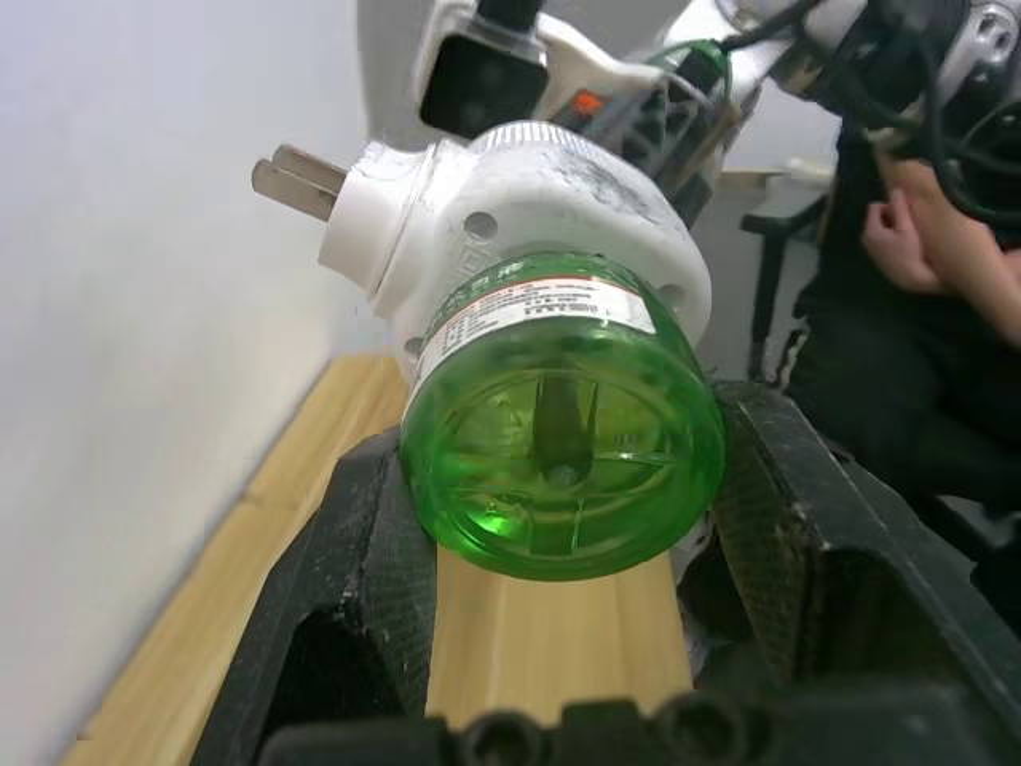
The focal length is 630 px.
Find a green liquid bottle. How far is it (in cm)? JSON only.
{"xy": [562, 438], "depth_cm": 8.4}
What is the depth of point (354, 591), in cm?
6.2
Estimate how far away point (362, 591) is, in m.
0.062
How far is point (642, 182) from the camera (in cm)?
11.7
